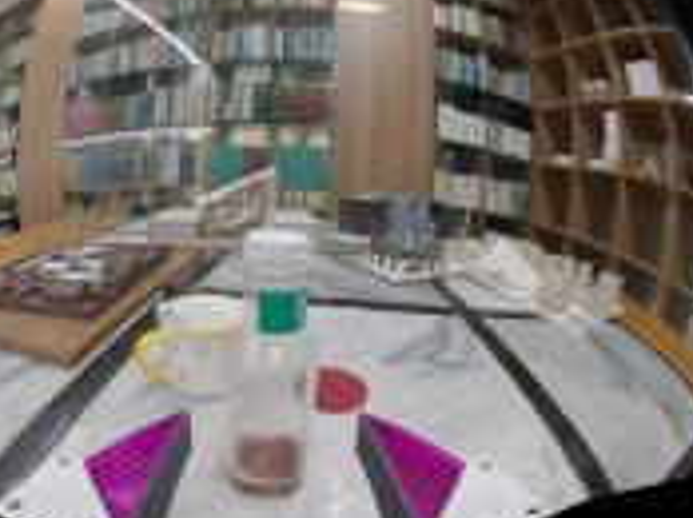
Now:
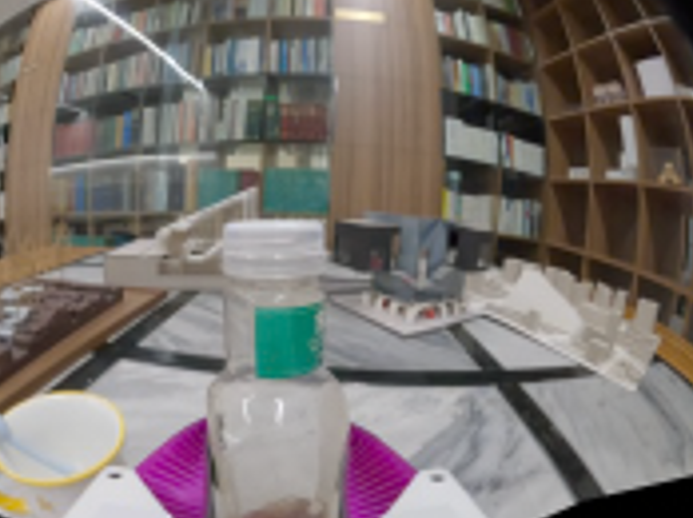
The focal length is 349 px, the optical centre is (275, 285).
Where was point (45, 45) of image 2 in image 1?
[54, 28]
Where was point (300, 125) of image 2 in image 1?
[304, 107]
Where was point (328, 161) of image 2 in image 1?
[328, 140]
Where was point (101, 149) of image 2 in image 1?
[113, 126]
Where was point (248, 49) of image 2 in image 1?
[256, 36]
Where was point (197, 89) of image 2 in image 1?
[204, 72]
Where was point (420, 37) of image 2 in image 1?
[417, 29]
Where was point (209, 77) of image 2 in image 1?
[217, 61]
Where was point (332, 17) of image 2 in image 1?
[335, 8]
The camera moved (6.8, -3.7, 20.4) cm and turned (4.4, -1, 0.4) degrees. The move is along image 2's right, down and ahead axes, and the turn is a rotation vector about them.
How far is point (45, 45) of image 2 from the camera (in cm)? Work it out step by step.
In image 1: (54, 28)
Lens distortion: too large to triangulate
Estimated depth ≈ 214.5 cm
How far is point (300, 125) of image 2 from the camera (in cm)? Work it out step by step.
In image 1: (304, 107)
Lens distortion: too large to triangulate
Estimated depth ≈ 211.9 cm
